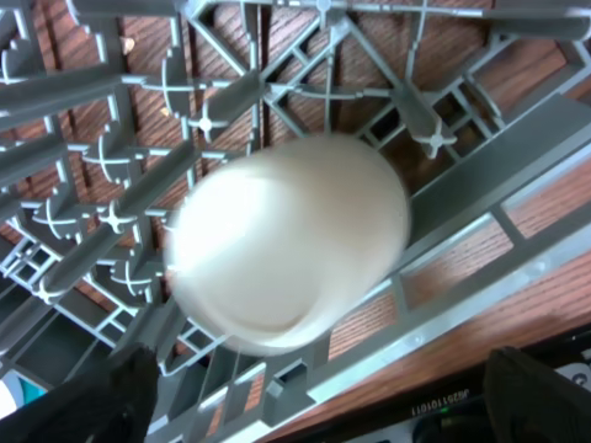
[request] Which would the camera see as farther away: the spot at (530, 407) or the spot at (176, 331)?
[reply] The spot at (176, 331).
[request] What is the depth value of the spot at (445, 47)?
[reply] 0.189 meters.
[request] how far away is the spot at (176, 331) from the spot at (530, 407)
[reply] 0.240 meters.
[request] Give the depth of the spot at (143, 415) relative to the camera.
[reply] 0.091 meters.
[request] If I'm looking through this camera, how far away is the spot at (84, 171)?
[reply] 0.246 meters.
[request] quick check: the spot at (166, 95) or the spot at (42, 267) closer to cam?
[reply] The spot at (166, 95).
